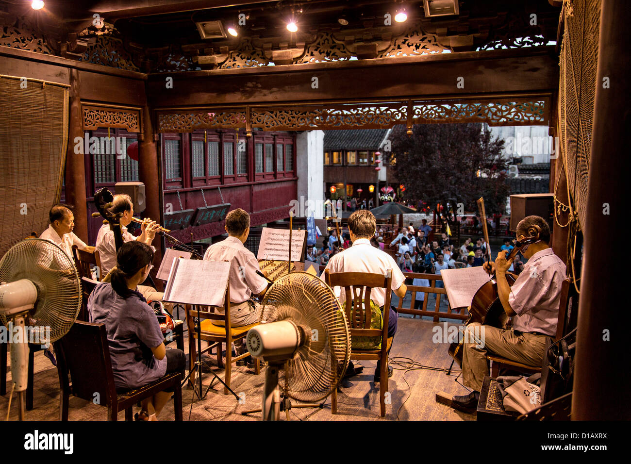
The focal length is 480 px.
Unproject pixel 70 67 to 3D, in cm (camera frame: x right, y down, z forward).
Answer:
(-296, -199, 585)

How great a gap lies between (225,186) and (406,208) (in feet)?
21.5

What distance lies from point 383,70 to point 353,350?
144 inches

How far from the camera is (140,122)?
7016 millimetres

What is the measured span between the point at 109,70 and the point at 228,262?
3993 mm

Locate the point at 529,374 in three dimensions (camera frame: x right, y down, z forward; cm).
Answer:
(169, 112, 381)

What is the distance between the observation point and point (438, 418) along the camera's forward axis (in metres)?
3.95

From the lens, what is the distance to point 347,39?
6.05 metres

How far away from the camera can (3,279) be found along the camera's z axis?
299 centimetres

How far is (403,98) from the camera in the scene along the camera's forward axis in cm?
599

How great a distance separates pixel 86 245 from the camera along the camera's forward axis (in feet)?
19.3

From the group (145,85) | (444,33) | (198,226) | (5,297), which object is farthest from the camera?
(198,226)

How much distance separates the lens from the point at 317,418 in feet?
12.9

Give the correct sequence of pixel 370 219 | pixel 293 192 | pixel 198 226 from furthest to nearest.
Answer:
pixel 293 192, pixel 198 226, pixel 370 219

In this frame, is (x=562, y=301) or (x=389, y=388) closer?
(x=562, y=301)

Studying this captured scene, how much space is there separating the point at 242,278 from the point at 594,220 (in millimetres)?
3115

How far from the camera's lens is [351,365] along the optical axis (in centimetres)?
476

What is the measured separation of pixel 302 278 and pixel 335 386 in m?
0.55

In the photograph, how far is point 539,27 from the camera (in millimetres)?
5398

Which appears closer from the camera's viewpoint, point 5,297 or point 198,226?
point 5,297

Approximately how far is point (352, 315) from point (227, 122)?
394 cm

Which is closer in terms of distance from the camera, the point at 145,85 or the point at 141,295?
the point at 141,295

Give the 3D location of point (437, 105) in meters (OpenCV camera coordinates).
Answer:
(1.51, -1.57, 5.96)
